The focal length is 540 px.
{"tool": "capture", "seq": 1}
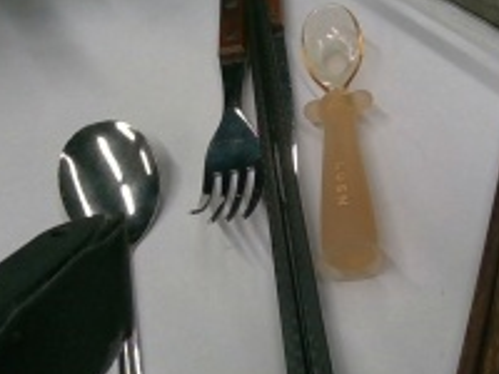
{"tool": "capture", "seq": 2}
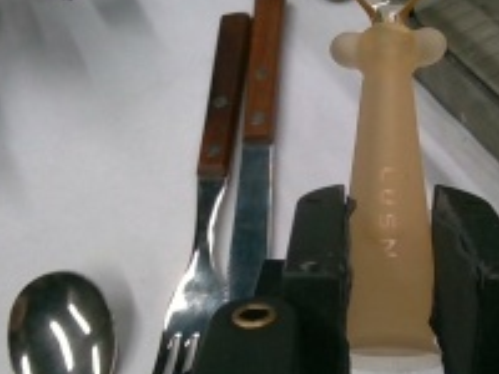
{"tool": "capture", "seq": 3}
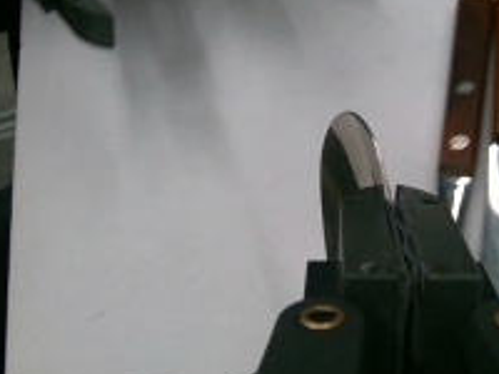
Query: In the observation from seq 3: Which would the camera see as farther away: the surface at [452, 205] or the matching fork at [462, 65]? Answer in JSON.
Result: {"answer": "matching fork at [462, 65]"}
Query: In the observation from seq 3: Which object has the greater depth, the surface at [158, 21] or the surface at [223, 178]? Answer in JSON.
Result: {"answer": "surface at [158, 21]"}
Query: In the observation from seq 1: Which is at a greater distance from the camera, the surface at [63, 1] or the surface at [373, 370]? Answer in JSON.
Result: {"answer": "surface at [63, 1]"}
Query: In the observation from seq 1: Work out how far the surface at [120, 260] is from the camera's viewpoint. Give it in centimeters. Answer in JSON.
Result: {"answer_cm": 8.5}
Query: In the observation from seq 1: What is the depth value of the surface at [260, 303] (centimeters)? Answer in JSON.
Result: {"answer_cm": 17.3}
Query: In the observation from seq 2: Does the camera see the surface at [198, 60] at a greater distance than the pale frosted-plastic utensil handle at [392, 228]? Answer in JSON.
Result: {"answer": true}
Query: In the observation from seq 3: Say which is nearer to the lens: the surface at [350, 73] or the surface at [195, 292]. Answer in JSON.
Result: {"answer": "surface at [195, 292]"}
